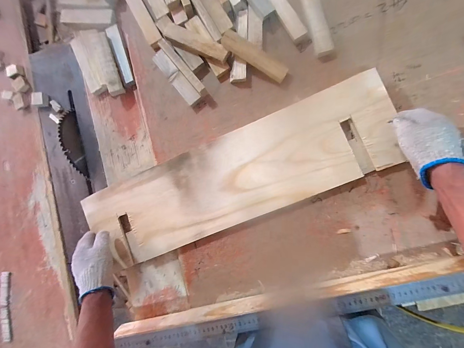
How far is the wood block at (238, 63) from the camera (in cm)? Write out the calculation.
Endpoints: (243, 10), (237, 82)
Actual size ≈ 16.8 cm
Size in pixels = √((243 - 237)² + (82 - 10)²) = 72 px
Focal length ≈ 210 px
Depth = focal length × actual size / size in pixels = 210 × 16.8 / 72 = 49.0 cm
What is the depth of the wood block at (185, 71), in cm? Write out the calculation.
Endpoints: (160, 39), (206, 95)
Actual size ≈ 16.8 cm
Size in pixels = √((206 - 160)² + (95 - 39)²) = 72 px
Depth = focal length × actual size / size in pixels = 210 × 16.8 / 72 = 49.0 cm
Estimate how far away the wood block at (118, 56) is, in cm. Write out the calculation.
Endpoints: (111, 25), (132, 88)
Actual size ≈ 16.5 cm
Size in pixels = √((132 - 111)² + (88 - 25)²) = 66 px
Depth = focal length × actual size / size in pixels = 210 × 16.5 / 66 = 52.5 cm
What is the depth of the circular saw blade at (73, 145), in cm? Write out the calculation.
Endpoints: (69, 110), (86, 179)
Actual size ≈ 18.2 cm
Size in pixels = √((86 - 69)² + (179 - 110)²) = 71 px
Depth = focal length × actual size / size in pixels = 210 × 18.2 / 71 = 53.8 cm
